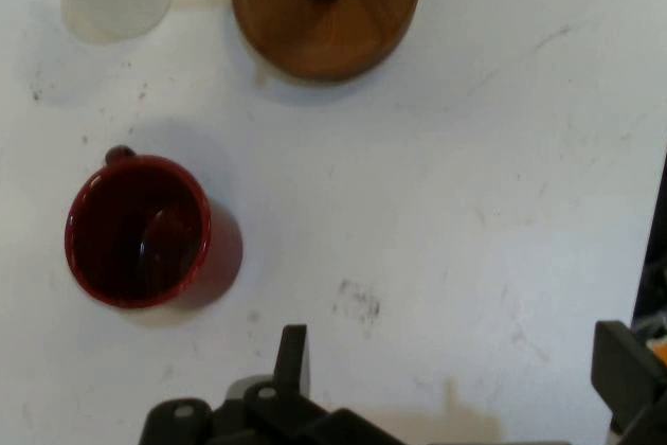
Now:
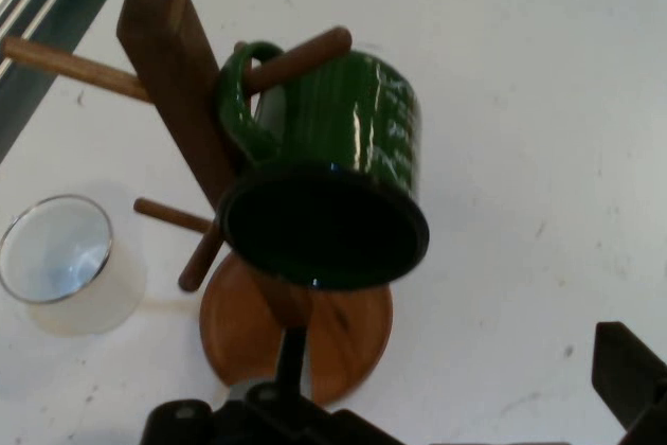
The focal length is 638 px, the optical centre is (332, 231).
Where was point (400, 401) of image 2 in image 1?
[435, 54]
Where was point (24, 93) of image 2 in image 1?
out of view
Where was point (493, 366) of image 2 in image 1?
[524, 8]
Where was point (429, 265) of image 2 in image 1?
out of view
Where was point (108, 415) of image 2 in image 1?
[162, 107]
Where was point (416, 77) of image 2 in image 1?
out of view
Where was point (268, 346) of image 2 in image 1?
[302, 20]
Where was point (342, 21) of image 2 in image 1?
out of view
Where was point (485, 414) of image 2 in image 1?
[517, 53]
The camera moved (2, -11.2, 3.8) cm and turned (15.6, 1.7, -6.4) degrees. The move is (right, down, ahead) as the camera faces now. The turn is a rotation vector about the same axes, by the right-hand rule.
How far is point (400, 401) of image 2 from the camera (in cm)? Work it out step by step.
Match in image 1: (435, 54)
Lens distortion: small
With the camera's turn undone = (435, 54) rotated by (-15.6, -1.7, 6.4) degrees = (421, 243)
Disparity in y = 243 - 401 = -158 px
Pixels from centre = 243 - 231 = 12 px
Depth = (focal length * move down - pixels from centre * move ahead) / disparity = (638 * (-11.2) - 12 * 3.8) / (-158) = (-7145.6 - 45.6) / (-158) = -7191.2 / (-158) = 45.5 cm
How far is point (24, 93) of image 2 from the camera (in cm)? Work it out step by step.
Match in image 1: out of view, so can't triangulate
Estimated depth: about 82.9 cm
